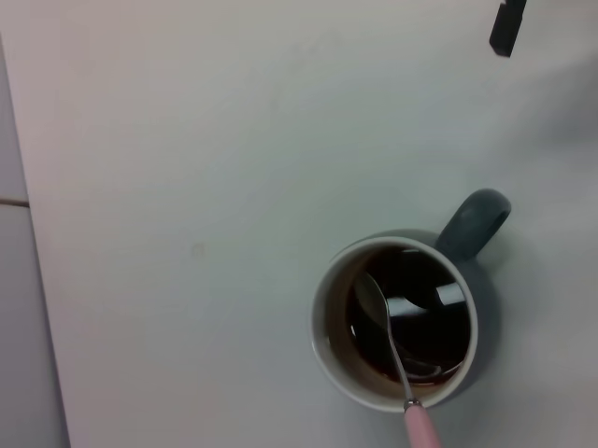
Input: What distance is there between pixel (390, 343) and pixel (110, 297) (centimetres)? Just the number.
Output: 21.6
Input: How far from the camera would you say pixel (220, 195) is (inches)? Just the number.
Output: 15.5
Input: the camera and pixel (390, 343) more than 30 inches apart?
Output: no
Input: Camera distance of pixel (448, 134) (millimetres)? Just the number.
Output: 340
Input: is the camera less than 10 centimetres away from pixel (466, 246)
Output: no
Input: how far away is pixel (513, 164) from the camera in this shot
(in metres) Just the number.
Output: 0.325
